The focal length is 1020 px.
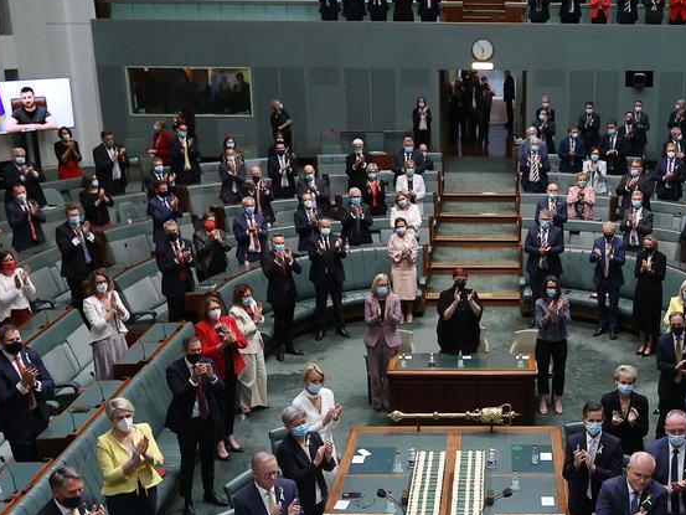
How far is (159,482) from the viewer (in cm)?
876

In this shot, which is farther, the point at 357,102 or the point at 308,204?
the point at 357,102

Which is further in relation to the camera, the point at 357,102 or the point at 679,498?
the point at 357,102

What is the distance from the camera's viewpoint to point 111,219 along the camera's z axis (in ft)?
63.3

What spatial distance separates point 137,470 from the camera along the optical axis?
27.6ft

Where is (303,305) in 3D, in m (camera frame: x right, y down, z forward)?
(-0.62, 0.77, 16.22)

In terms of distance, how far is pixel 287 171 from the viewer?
20.1 meters

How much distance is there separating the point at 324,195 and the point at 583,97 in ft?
33.0

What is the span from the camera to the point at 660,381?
36.5 ft

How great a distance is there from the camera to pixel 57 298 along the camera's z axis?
15.5 m

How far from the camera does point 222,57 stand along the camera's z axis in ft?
84.2

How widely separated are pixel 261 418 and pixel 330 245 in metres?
3.40

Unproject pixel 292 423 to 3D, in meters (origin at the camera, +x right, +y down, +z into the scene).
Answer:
(-0.43, 1.41, 8.68)

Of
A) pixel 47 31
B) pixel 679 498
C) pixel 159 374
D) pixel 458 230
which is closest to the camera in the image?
pixel 679 498

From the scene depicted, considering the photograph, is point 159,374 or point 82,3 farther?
point 82,3

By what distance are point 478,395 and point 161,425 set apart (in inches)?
145

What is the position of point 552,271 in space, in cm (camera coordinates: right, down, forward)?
(313, 20, 1508)

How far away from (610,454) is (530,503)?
802 mm

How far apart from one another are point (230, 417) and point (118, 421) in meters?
3.89

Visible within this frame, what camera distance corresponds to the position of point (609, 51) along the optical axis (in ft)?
79.8

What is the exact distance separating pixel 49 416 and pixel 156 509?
158 cm

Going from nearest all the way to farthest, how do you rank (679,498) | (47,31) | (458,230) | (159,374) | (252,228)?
(679,498) < (159,374) < (252,228) < (458,230) < (47,31)

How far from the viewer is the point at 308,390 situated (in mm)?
9618
